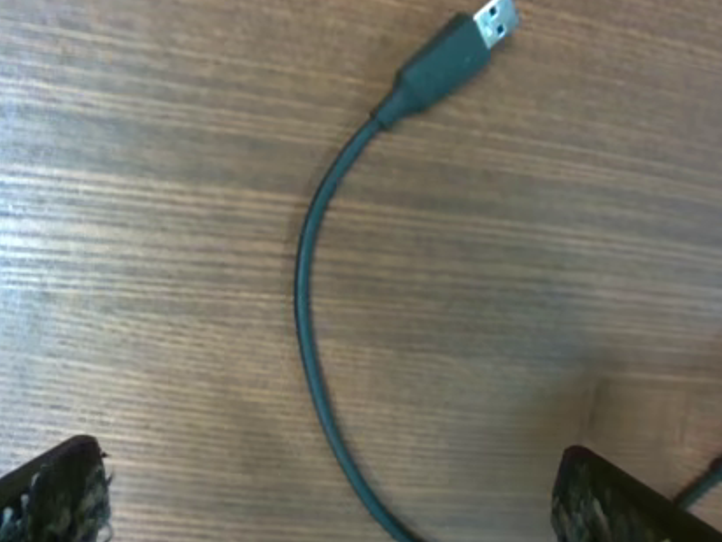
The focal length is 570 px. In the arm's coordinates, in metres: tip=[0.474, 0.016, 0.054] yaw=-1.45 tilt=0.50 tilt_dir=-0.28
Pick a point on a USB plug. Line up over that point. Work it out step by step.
USB plug: pixel (451, 58)
Going straight down, the gripper lands at: (283, 391)
Error right in the picture ≈ 0.044 m
Error up in the picture ≈ 0.093 m
Picture right, in the arm's axes = (cos(yaw), sin(yaw)) = (cos(-1.45), sin(-1.45)) = (0.121, -0.993)
Picture up, in the arm's axes = (-sin(yaw), cos(yaw)) = (0.993, 0.121)
Move = error right × picture right + error up × picture up = 0.044 × (0.121, -0.993) + 0.093 × (0.993, 0.121) = (0.098, -0.032) m
New position = tip + move = (0.474, 0.016) + (0.098, -0.032) = (0.572, -0.016) m
Length of the move = √(0.098² + (-0.032)²) = 0.103 m
Lined up before moving (within 0.02 m)? 0.103 ≥ 0.02, so no
